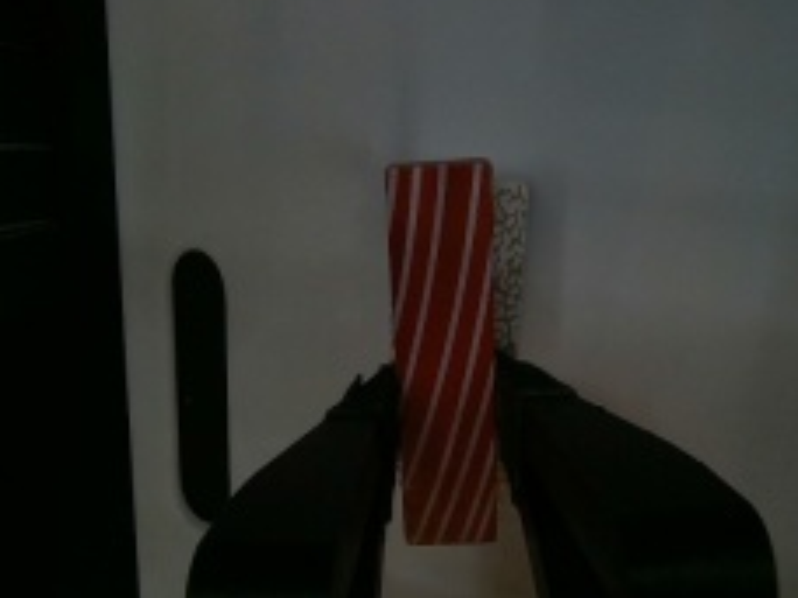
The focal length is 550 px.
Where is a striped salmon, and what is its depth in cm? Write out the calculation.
Pixel: (446, 347)
Endpoints: (393, 353), (495, 351)
Size in the image = sqrt((495 - 393)^2 + (353 - 351)^2) = 102 px
True size: about 2.4 cm
Distance from the camera = focal length * true size / size in the image = 550 * 2.4 / 102 = 12.9 cm
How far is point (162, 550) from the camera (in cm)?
24.2
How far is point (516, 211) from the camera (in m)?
0.16
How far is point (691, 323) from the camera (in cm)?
16.5
